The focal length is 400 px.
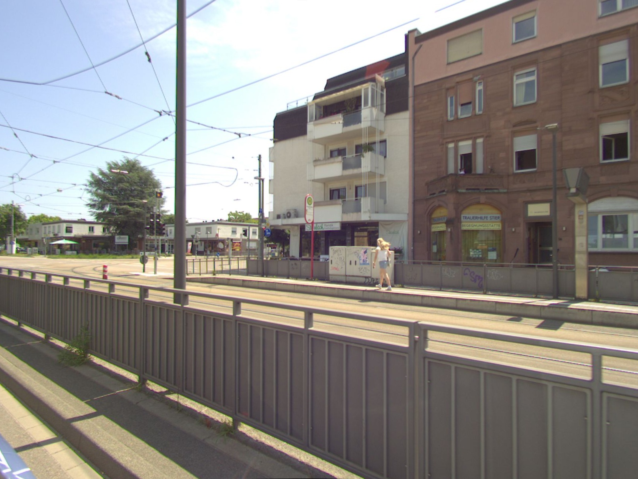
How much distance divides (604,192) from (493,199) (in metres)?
4.71

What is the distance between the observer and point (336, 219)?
2637 cm

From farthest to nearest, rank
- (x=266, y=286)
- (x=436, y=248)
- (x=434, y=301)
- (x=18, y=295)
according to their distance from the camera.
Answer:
(x=436, y=248) > (x=266, y=286) > (x=434, y=301) > (x=18, y=295)

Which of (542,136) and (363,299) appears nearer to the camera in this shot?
(363,299)

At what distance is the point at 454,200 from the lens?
69.9 feet

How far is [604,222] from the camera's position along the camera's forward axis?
19061 millimetres

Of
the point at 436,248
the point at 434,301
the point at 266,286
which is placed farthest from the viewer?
the point at 436,248

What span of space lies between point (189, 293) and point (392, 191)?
16.4m

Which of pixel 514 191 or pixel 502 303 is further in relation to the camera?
pixel 514 191

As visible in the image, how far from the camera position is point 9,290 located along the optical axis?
273 inches

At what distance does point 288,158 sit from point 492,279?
21863 mm

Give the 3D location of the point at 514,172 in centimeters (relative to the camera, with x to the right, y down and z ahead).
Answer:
(1025, -342, 2122)

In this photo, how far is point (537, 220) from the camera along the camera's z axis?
76.0ft

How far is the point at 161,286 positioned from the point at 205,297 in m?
4.45

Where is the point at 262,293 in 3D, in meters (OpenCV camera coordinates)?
(-1.85, 1.73, 12.94)

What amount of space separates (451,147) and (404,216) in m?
4.70

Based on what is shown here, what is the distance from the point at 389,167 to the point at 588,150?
10524 millimetres

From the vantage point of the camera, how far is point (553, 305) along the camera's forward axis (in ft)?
31.1

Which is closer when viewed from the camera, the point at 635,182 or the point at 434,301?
the point at 434,301

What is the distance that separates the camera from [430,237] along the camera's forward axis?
24070 mm

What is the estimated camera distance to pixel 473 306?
10.4 meters

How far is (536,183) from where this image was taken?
20474 millimetres

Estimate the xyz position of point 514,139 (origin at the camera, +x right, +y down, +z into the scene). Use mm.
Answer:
(10327, -5114, 21435)
